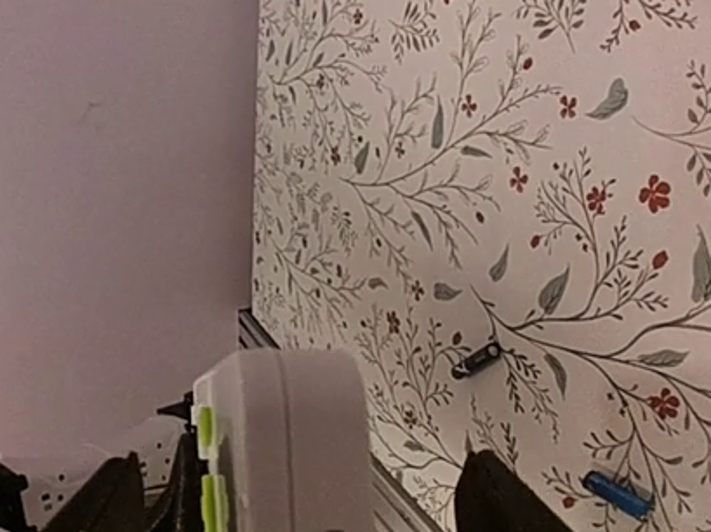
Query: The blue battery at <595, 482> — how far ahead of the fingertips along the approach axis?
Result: 0.095 meters
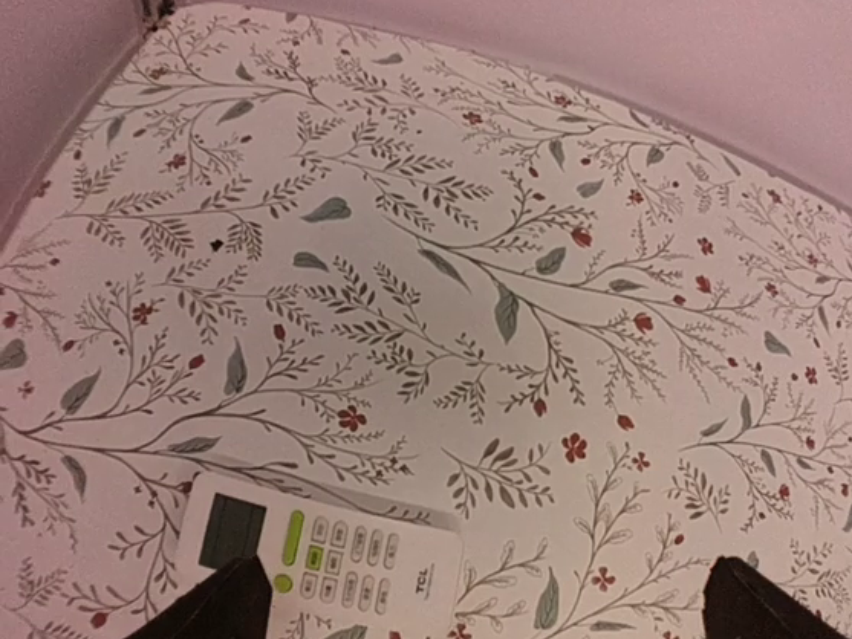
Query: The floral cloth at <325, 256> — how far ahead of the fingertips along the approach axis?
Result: 0.232 meters
